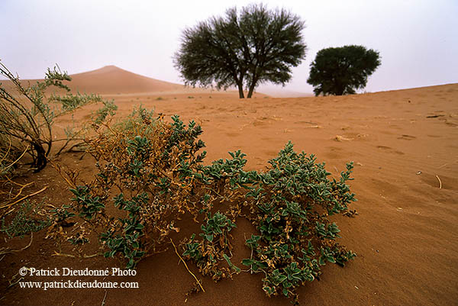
What's the distance from my viewpoint to the dry plant stem near (187, 265)? (Unit: metres)
It's 0.673m away.
If I'm looking through this camera, how far away is the vegetation clump near (213, 199)? (Unit: metres)
Roughly 0.717m from the viewpoint.
Straight-line distance, the dry plant stem near (187, 265) to the vegetation clump near (213, 199)? (Unit: metres)
Around 0.192m.
What's the camera depth reading for the spot at pixel (219, 221)? (Unit: metres)
About 0.675m.
Are the camera and the spot at pixel (230, 247) separated by more than 0.4m? Return a boolean.
true
Give me the depth of the spot at pixel (194, 162). (Unit: metres)
I'd say 0.739m.
What's the z-distance of the spot at pixel (45, 259) from the camera? (Unit: metres)
Approximately 0.677m.
